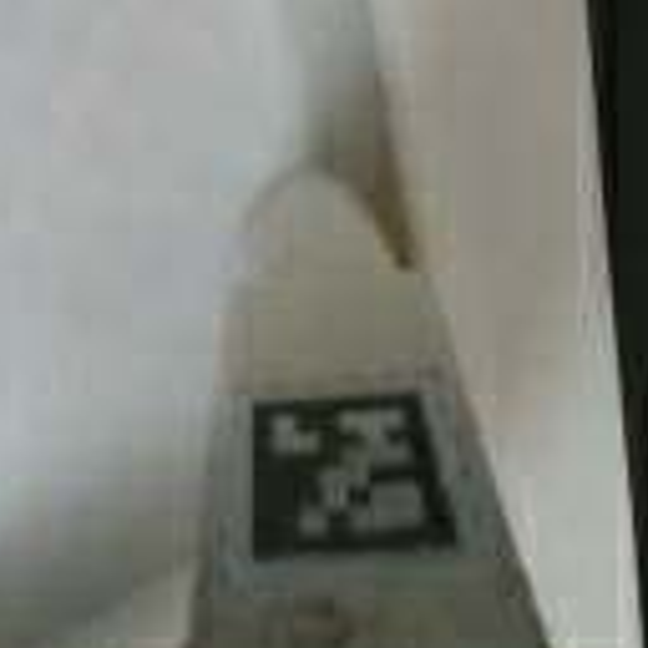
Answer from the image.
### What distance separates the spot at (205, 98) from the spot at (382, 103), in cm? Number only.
3

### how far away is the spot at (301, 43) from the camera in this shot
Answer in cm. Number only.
14

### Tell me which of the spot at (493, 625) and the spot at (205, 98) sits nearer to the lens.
spot at (493, 625)

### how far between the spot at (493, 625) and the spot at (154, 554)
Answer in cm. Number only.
10

